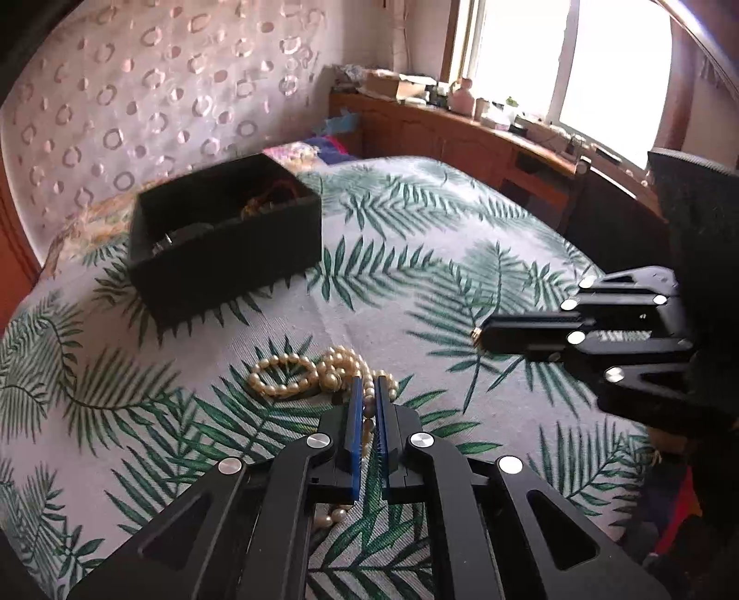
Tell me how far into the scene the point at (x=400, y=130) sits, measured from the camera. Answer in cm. 142
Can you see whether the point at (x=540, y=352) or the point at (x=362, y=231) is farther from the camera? point at (x=362, y=231)
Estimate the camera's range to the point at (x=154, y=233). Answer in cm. 19
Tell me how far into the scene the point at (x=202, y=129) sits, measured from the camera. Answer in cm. 136
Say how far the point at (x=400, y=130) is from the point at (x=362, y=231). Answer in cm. 157
